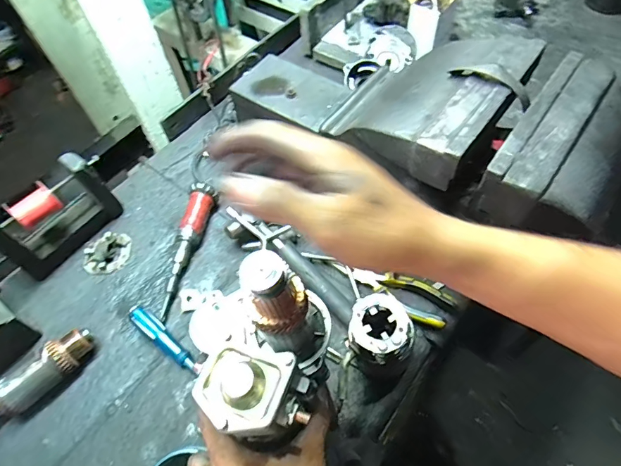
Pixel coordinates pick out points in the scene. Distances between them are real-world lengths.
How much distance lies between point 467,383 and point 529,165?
1138mm

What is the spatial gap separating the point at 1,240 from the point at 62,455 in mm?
287

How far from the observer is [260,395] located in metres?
0.306

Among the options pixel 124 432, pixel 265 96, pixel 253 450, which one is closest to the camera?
pixel 253 450

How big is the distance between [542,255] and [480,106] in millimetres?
215

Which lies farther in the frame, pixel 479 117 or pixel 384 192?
pixel 479 117

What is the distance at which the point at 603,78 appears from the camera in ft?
1.378

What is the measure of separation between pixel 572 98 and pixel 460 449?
1167 millimetres

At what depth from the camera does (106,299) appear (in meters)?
0.624

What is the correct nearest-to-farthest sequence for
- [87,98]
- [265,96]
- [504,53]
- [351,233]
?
[351,233] → [504,53] → [265,96] → [87,98]

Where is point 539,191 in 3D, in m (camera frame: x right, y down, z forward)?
(0.194, -0.035, 0.355)

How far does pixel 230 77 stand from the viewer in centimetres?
77.0

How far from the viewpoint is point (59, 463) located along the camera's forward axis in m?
0.515

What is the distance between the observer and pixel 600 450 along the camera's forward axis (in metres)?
1.192

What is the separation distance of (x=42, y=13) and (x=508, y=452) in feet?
5.390

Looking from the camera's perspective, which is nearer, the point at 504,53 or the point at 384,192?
the point at 384,192

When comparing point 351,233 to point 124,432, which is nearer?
point 351,233

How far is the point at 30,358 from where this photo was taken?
1.778 feet

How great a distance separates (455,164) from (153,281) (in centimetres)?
47.0

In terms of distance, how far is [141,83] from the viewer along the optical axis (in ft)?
2.706

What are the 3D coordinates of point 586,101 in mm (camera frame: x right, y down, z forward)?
(264, -126, 401)

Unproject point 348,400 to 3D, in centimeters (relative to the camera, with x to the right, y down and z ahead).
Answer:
(4.9, 21.2, 53.0)

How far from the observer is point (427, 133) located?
1.310 ft
